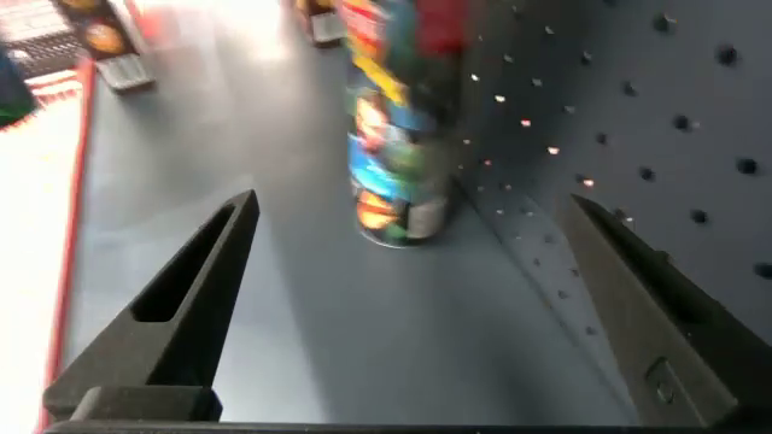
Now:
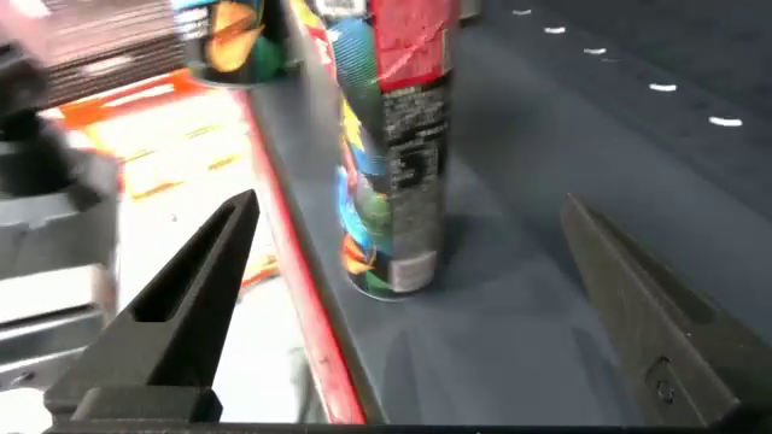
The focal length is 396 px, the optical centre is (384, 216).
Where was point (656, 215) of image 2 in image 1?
[430, 288]
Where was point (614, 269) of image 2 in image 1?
on the gripper
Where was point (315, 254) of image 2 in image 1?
[69, 313]
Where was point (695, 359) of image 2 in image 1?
on the gripper
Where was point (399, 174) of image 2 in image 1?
moved
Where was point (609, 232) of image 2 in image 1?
on the gripper
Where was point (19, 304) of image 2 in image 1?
out of view
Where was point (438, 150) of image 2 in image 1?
moved
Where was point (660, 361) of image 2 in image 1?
on the gripper
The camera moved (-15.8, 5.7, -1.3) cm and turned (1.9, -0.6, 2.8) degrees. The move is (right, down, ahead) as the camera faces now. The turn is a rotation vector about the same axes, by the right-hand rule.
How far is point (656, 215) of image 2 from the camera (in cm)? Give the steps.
In image 1: (430, 288)
Lens distortion: small
Without the rotation = (430, 288) rotated by (-1.9, 0.6, -2.8) degrees = (438, 299)
Parallax in x = 438 - 656 = -218 px
Pixels from centre = 438 - 384 = 54 px
Depth = (focal length * move right - pixels from centre * move ahead) / parallax = (396 * (-15.8) - 54 * (-1.3)) / (-218) = (-6256.8 - (-70.2)) / (-218) = -6186.6 / (-218) = 28.4 cm
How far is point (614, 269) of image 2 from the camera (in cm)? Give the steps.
In image 1: it moves with the camera, so can't triangulate
Estimated depth ~ 9.5 cm
